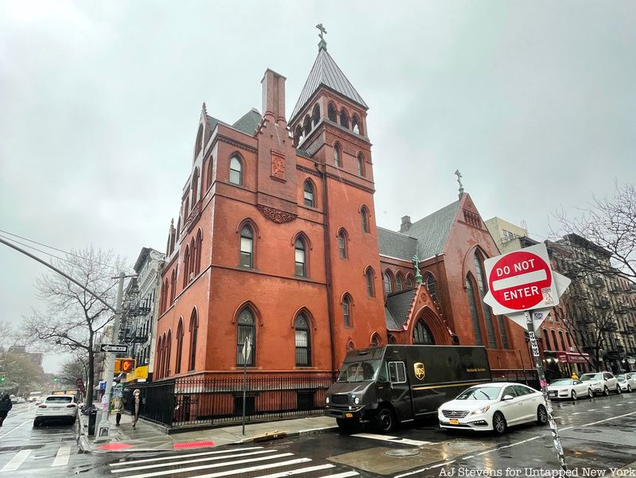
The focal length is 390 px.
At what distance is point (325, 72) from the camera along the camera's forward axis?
102 ft

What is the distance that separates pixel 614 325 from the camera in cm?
4966

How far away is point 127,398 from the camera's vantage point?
98.2ft

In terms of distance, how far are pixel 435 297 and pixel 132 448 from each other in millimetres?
25414

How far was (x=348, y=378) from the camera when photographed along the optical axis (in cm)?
1480

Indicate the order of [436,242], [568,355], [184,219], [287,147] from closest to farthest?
[287,147], [184,219], [436,242], [568,355]

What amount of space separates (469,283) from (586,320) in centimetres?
1832

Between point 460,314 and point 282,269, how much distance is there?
16613 mm

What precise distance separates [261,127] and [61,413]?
20230 mm

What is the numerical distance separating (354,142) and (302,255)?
1060 cm

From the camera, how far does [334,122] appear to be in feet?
94.8

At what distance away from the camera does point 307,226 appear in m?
23.9

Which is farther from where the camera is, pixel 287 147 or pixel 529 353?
pixel 529 353

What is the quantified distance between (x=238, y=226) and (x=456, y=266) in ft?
67.4

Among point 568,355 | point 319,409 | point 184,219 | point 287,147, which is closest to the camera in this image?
point 319,409

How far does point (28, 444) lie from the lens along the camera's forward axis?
1446cm

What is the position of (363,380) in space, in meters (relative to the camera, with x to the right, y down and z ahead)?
(1.65, 5.11, 13.95)

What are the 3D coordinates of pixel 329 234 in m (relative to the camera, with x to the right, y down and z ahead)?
(0.73, -0.30, 24.56)

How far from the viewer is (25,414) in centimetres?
3544

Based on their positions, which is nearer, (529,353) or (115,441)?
(115,441)

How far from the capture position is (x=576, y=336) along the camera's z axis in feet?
160

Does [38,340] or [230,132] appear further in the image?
[38,340]

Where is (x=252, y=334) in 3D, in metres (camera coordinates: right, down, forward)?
(-3.30, 4.81, 19.45)
